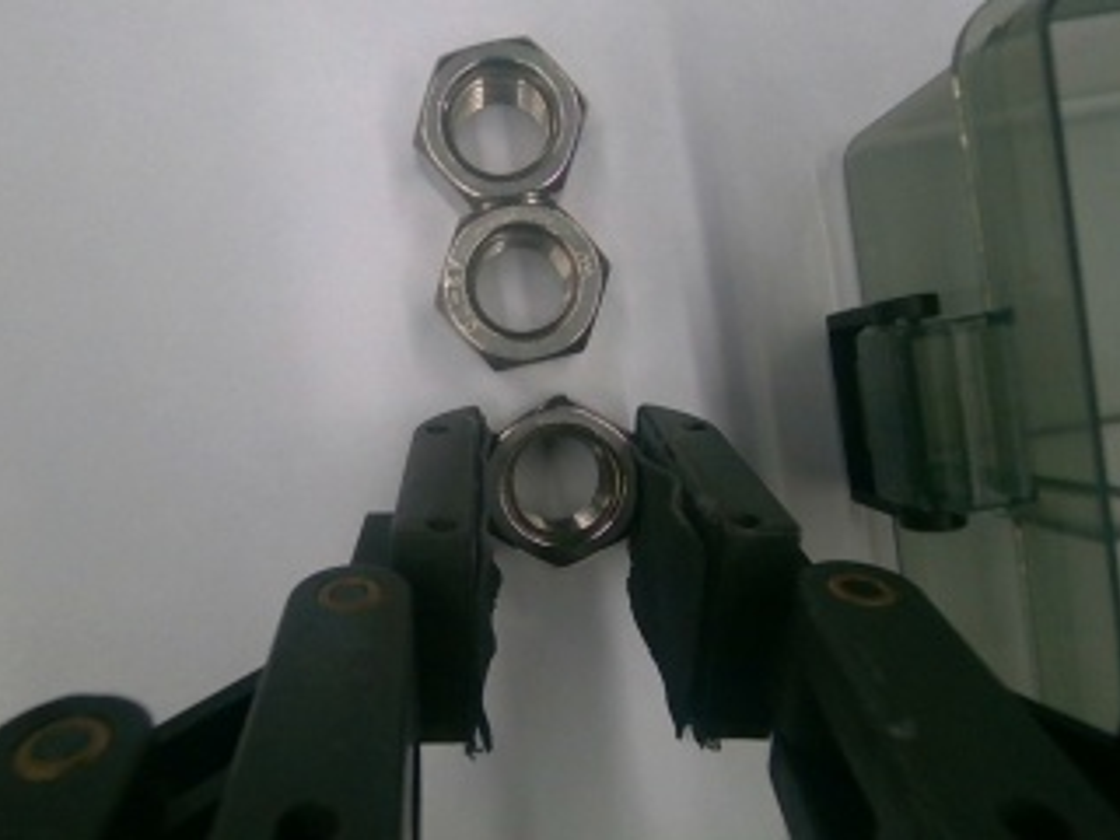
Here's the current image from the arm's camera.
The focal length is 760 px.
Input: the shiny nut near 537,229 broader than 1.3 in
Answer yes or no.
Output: No.
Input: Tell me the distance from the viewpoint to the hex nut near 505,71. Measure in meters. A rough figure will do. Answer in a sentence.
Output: The estimated depth of the hex nut near 505,71 from the camera is 0.10 m.
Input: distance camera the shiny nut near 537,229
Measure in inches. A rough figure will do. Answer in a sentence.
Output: The shiny nut near 537,229 is at a depth of 4 in.
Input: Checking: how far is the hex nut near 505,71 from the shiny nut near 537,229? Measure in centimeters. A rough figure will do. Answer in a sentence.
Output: The segment joining the hex nut near 505,71 and the shiny nut near 537,229 has a length of 2 cm.
